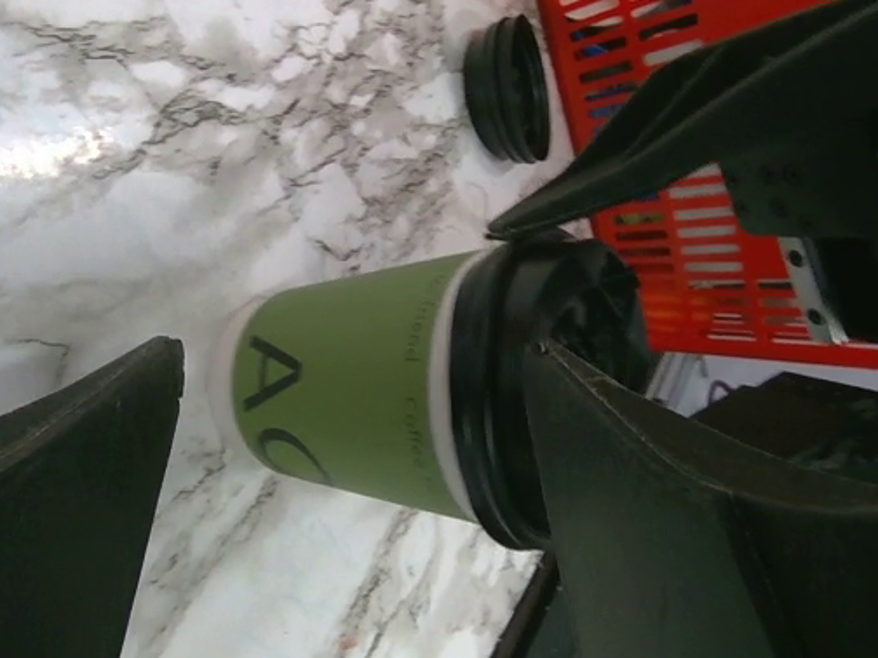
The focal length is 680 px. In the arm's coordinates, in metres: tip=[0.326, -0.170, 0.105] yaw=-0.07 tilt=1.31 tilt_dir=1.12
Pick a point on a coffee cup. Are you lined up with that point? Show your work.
Coffee cup: pixel (342, 385)
Going straight down, the gripper lands at: (108, 376)
Offset right in the picture ≈ 0.028 m
Offset up in the picture ≈ -0.004 m
Picture right, in the arm's axes = (cos(yaw), sin(yaw)) = (cos(-0.07), sin(-0.07)) = (0.998, -0.070)
Picture up, in the arm's axes = (-sin(yaw), cos(yaw)) = (0.070, 0.998)
Move = offset right × picture right + offset up × picture up = 0.028 × (0.998, -0.070) + (-0.004) × (0.070, 0.998) = (0.028, -0.006) m
Goal = tip + move = (0.326, -0.170) + (0.028, -0.006) = (0.354, -0.176) m
Length of the move = √(0.028² + (-0.006)²) = 0.029 m
Lined up (within 0.02 m)? 0.029 ≥ 0.02, so no
